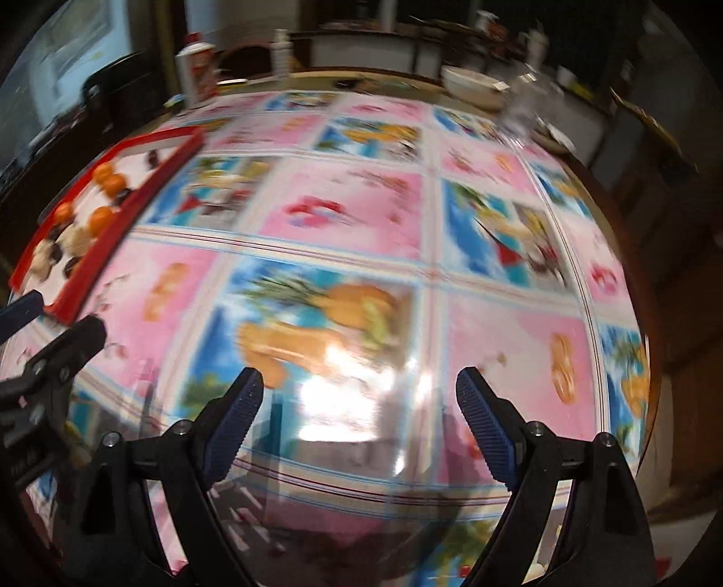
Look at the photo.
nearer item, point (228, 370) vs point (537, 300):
point (228, 370)
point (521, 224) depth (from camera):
237 mm
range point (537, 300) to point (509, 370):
71 mm
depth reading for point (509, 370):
155 mm
